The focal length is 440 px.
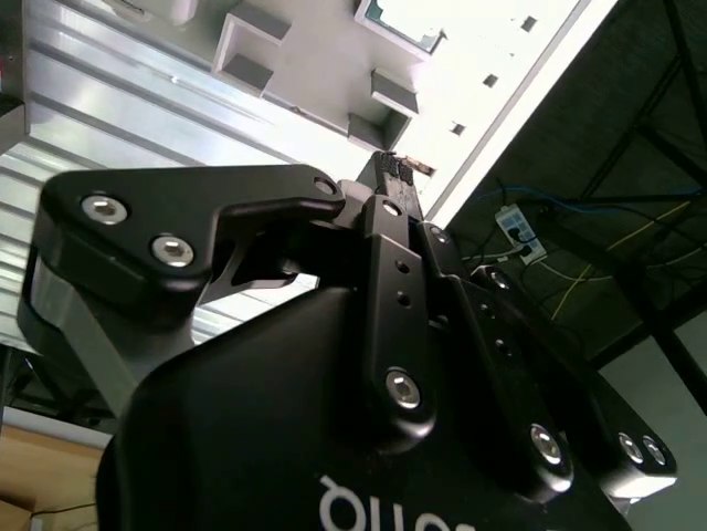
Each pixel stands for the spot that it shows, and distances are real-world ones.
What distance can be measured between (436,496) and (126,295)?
5.9cm

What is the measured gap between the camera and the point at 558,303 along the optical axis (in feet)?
4.99

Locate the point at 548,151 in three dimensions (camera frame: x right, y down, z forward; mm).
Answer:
(539, -308, 1189)

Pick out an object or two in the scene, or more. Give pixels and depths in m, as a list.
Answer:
- fixture plate (309, 66): 0.296 m

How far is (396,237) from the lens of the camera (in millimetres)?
118

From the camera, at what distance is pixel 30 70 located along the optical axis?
304mm

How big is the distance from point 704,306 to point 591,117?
0.55 metres

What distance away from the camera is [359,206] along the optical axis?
0.14 m

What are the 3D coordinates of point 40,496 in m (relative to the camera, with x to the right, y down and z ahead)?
(-0.764, 0.570, 1.064)

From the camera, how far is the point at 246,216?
98 millimetres

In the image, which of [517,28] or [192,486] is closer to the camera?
[192,486]

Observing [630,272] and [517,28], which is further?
[630,272]

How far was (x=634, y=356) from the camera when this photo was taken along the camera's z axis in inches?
62.25

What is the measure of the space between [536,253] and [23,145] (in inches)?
53.26

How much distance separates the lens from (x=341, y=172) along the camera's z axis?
13.88 inches

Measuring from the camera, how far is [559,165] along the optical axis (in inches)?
47.76

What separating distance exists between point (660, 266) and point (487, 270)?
5.221 feet

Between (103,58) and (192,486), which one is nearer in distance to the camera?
(192,486)
